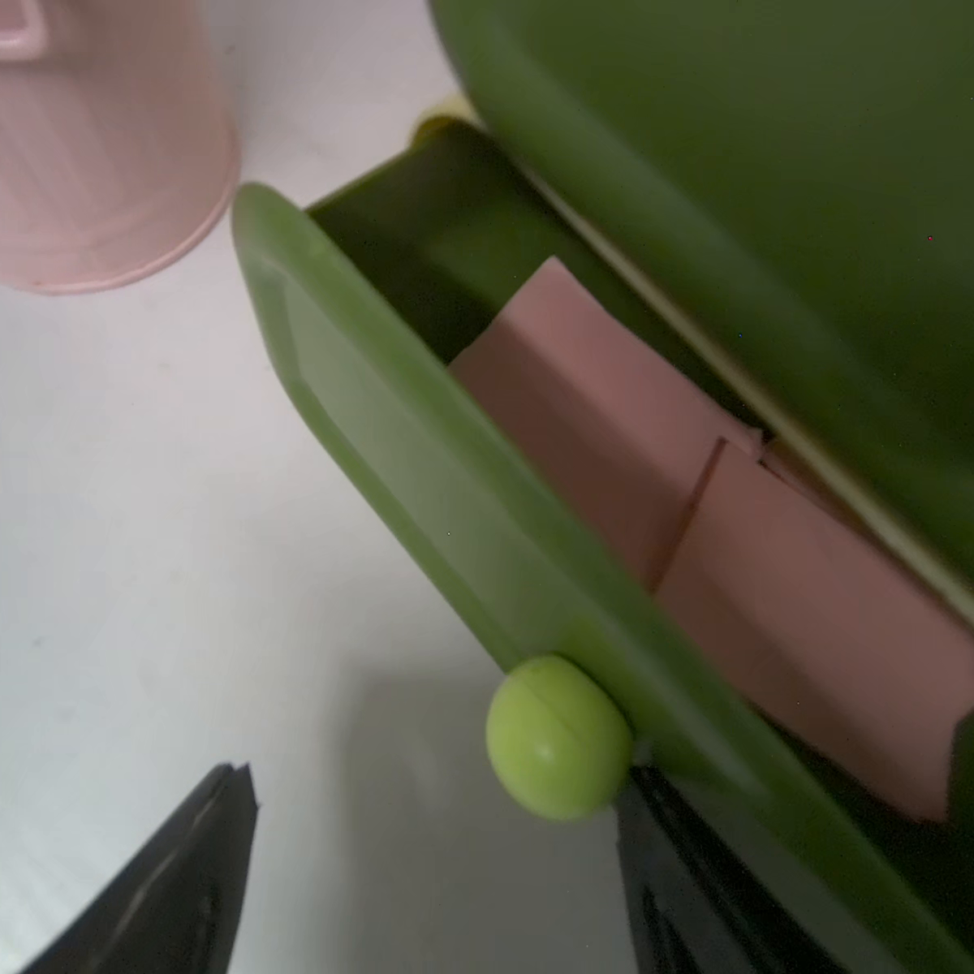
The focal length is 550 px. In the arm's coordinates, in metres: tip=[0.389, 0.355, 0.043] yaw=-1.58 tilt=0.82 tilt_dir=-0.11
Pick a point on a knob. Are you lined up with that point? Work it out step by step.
Knob: at (556, 739)
Where the gripper would land, going straight down: (410, 773)
Gap right in the image ≈ 0.017 m
Gap up in the image ≈ 0.010 m
Image right, in the arm's axes = (cos(yaw), sin(yaw)) = (cos(-1.58), sin(-1.58)) = (-0.009, -1.000)
Image up, in the arm's axes = (-sin(yaw), cos(yaw)) = (1.000, -0.009)
Move = gap right * image right + gap up * image up = 0.017 * (-0.009, -1.000) + 0.010 * (1.000, -0.009) = (0.010, -0.017) m
Target = tip + move = (0.389, 0.355) + (0.010, -0.017) = (0.399, 0.338) m
Length of the move = sqrt(0.010^2 + (-0.017)^2) = 0.01972 m
Lined up (within 0.02 m)? 0.01972 < 0.02, so yes
